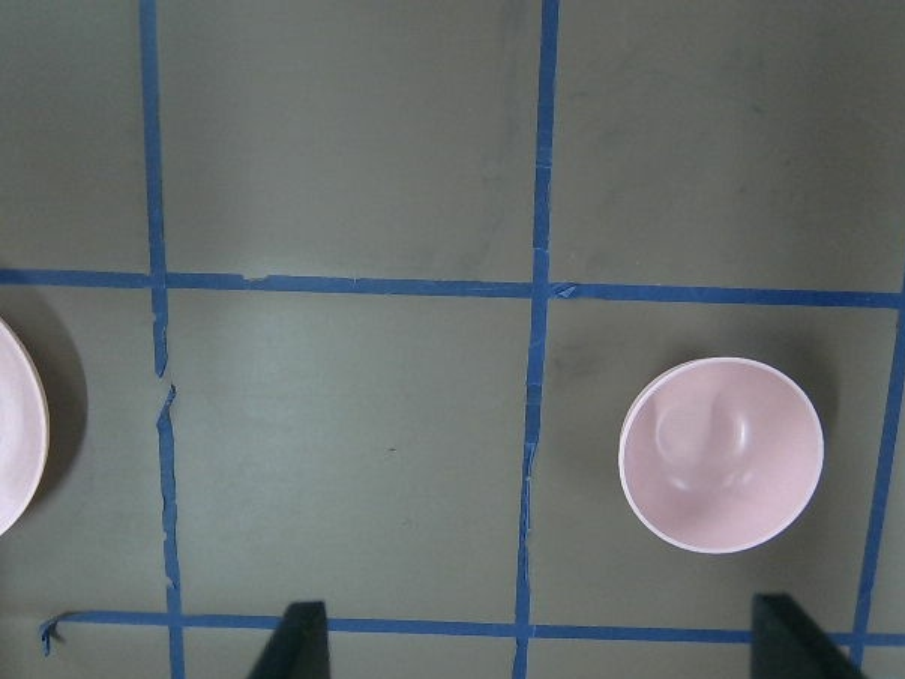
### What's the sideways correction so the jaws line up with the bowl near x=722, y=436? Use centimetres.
14.3 centimetres to the right, more or less.

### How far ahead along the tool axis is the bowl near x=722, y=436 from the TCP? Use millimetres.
299 millimetres.

